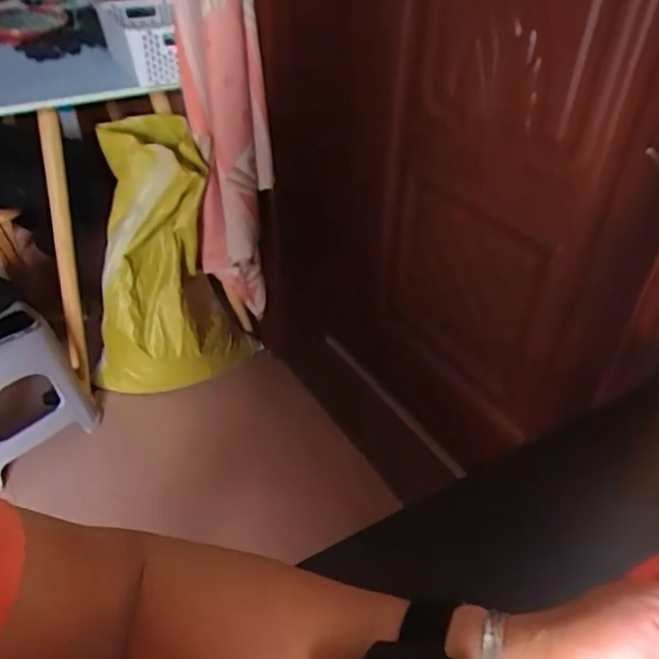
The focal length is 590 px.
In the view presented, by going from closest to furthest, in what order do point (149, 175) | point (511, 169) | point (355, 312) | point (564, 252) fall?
point (511, 169), point (564, 252), point (149, 175), point (355, 312)

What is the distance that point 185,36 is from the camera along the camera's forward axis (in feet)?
3.65

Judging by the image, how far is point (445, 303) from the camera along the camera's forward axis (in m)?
1.45

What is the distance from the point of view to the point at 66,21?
1.48 metres

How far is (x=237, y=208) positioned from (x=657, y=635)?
112.1cm

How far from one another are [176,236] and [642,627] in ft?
3.78

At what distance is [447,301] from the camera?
1436mm

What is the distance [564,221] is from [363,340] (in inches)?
29.80

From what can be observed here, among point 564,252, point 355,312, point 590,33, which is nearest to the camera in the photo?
point 590,33

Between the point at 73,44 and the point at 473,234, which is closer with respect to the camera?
the point at 473,234

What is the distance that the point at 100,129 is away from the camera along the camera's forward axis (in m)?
1.20

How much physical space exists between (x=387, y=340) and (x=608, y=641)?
140.9 cm

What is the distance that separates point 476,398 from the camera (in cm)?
157.8

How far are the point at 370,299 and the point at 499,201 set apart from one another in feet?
1.88

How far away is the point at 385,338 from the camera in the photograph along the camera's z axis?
1.65 metres

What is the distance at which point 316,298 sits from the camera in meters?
1.66

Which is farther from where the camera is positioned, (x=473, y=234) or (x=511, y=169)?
(x=473, y=234)

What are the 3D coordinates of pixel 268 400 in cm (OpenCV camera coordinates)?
(-17.4, 20.3, 170.6)

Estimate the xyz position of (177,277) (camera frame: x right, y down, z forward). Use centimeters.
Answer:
(-33.3, -11.3, 130.0)

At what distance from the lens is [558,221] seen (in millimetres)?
1061

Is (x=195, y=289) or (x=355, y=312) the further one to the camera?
(x=355, y=312)

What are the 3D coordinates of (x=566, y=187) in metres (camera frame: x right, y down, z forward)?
(0.391, -0.233, 0.979)

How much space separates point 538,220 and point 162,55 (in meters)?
0.76
